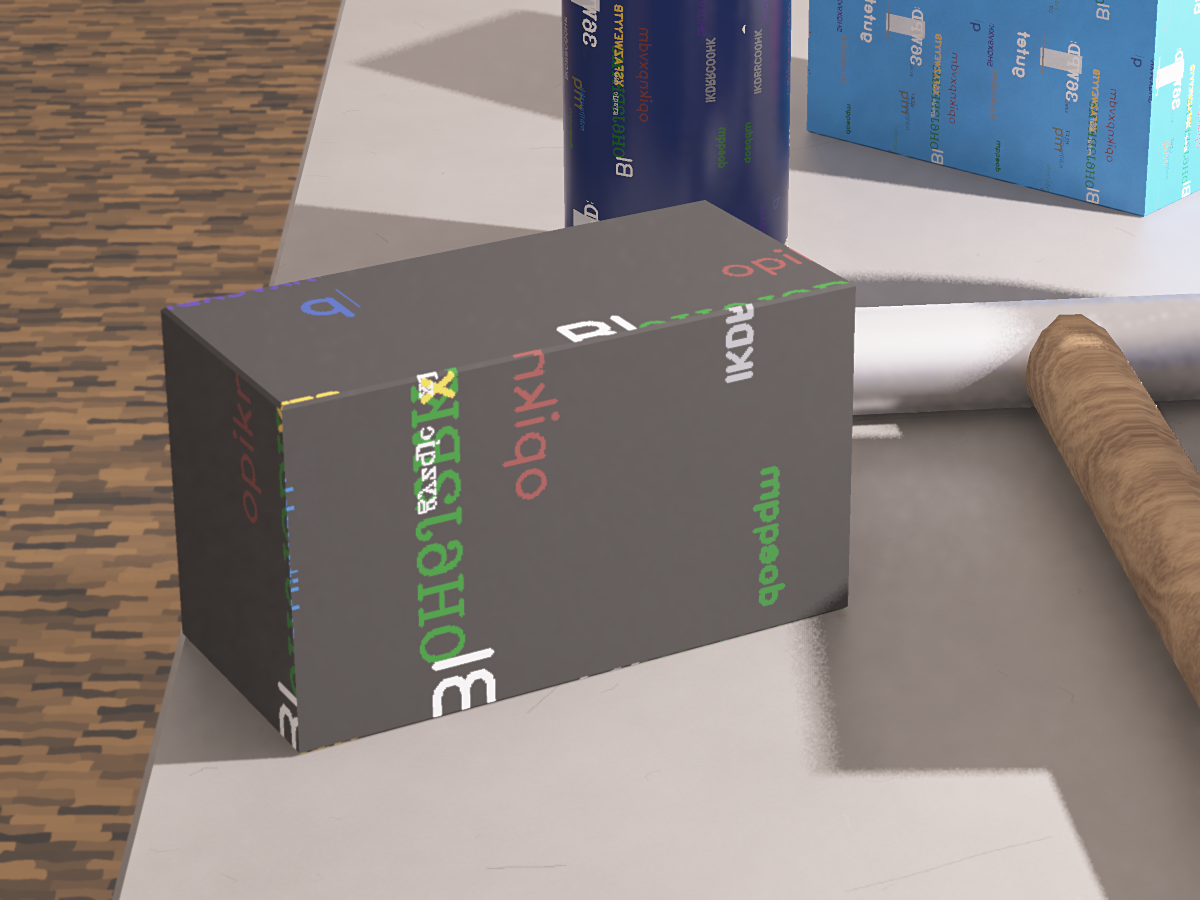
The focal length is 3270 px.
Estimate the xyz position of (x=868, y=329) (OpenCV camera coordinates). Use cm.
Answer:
(6.6, -2.9, 79.9)

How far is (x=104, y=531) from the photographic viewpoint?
2.297 metres

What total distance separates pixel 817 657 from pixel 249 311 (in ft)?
0.460

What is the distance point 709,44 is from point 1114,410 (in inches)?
6.20

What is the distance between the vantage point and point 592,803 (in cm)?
63.9

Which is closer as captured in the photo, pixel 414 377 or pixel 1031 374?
pixel 414 377

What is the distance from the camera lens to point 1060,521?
0.755 meters

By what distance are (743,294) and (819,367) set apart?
24mm

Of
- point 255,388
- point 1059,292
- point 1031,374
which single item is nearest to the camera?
point 255,388

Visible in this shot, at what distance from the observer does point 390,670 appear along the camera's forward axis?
0.660m

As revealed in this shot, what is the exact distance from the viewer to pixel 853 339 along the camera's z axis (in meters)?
0.689

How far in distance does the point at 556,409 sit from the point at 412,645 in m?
0.056

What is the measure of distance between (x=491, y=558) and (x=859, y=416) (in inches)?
6.89

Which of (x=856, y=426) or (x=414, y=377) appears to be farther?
(x=856, y=426)

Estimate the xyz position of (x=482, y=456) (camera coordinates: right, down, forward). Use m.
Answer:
(-0.023, 0.001, 0.653)

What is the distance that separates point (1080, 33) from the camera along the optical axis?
0.936 meters

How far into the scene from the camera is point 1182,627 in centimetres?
66.6

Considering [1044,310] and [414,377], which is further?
[1044,310]

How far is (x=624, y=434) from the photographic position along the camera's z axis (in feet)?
2.192

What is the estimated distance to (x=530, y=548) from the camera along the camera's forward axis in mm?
667

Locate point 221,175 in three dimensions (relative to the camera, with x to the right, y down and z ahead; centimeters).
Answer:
(-34.6, -25.1, 299.3)

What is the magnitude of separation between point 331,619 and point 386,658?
0.017 metres

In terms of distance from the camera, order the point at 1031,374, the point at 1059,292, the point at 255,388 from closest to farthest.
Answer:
the point at 255,388 → the point at 1031,374 → the point at 1059,292
